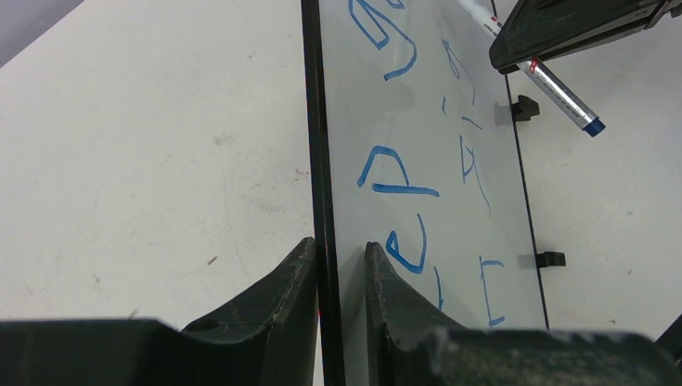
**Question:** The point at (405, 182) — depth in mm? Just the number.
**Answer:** 187

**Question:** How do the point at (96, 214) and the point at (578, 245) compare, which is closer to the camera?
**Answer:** point at (578, 245)

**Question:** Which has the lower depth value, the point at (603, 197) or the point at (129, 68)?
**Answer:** point at (603, 197)

